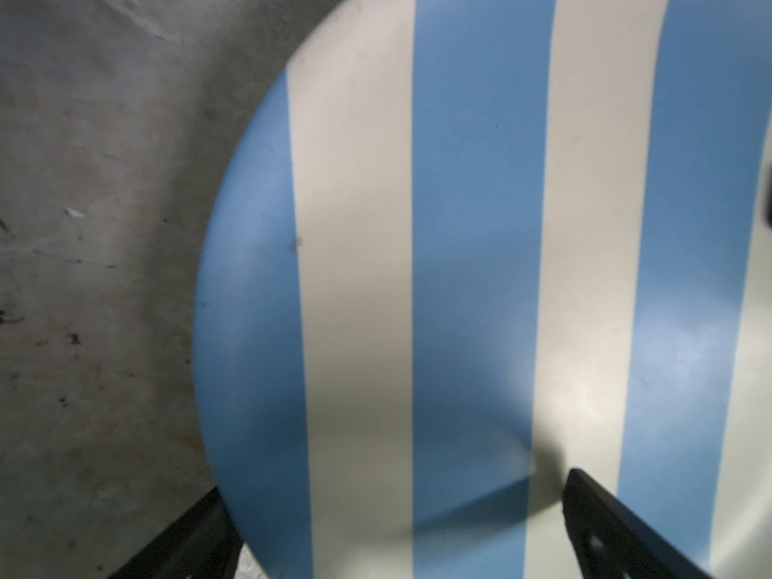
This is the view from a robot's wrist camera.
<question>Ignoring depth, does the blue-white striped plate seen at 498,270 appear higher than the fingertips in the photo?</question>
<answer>yes</answer>
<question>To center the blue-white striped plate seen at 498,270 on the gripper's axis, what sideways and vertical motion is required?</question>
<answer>2.4 centimeters to the right, 5.6 centimeters up</answer>
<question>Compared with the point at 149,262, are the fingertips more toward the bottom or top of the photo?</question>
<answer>bottom</answer>
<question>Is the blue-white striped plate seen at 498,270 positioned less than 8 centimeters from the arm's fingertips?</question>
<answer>yes</answer>
